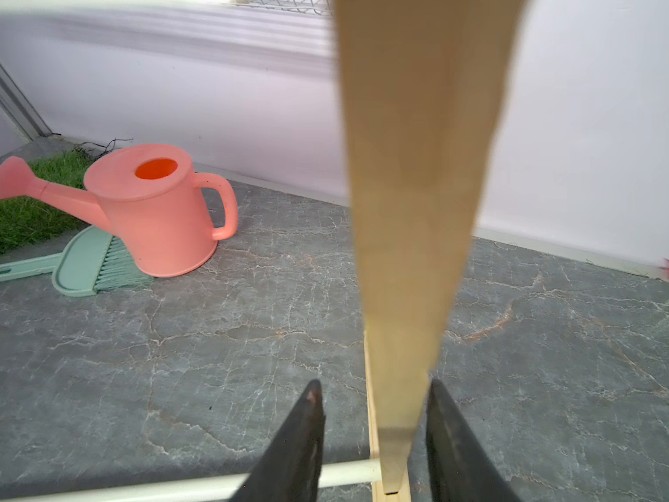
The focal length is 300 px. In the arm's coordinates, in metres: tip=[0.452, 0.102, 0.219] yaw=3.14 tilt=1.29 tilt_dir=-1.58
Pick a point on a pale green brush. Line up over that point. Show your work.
Pale green brush: at (94, 265)
Spot straight below the gripper: (373, 412)
Error right in the image: about -0.342 m
Error up in the image: about 0.201 m
Image right, in the arm's axes = (cos(yaw), sin(yaw)) = (cos(3.14), sin(3.14)) = (-1.000, 0.002)
Image up, in the arm's axes = (-sin(yaw), cos(yaw)) = (-0.002, -1.000)
Move = error right * image right + error up * image up = -0.342 * (-1.000, 0.002) + 0.201 * (-0.002, -1.000) = (0.342, -0.202) m
Goal = tip + move = (0.452, 0.102) + (0.342, -0.202) = (0.794, -0.100) m
Distance to move = sqrt(0.342^2 + (-0.202)^2) = 0.397 m
Lined up before moving (within 0.02 m)? 0.397 >= 0.02, so no
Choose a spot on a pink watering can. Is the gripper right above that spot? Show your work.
Pink watering can: at (142, 199)
Spot straight below the gripper: (373, 412)
Error right in the image: about -0.223 m
Error up in the image: about 0.191 m
Image right, in the arm's axes = (cos(yaw), sin(yaw)) = (cos(3.14), sin(3.14)) = (-1.000, 0.002)
Image up, in the arm's axes = (-sin(yaw), cos(yaw)) = (-0.002, -1.000)
Move = error right * image right + error up * image up = -0.223 * (-1.000, 0.002) + 0.191 * (-0.002, -1.000) = (0.223, -0.191) m
Goal = tip + move = (0.452, 0.102) + (0.223, -0.191) = (0.675, -0.089) m
Distance to move = sqrt(0.223^2 + (-0.191)^2) = 0.294 m
Lined up (within 0.02 m)? 0.294 >= 0.02, so no
